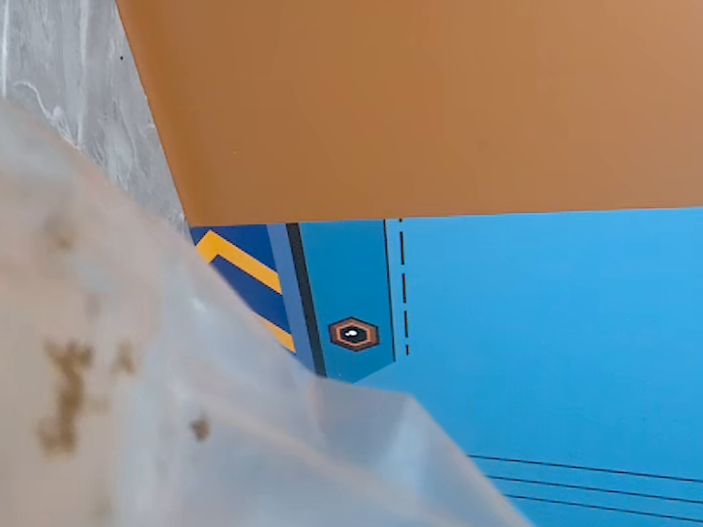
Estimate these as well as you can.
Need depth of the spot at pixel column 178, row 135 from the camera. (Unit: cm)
48.1 cm.
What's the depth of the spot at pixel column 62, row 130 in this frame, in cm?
31.2 cm.
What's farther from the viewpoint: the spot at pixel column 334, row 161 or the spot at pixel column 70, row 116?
The spot at pixel column 334, row 161.
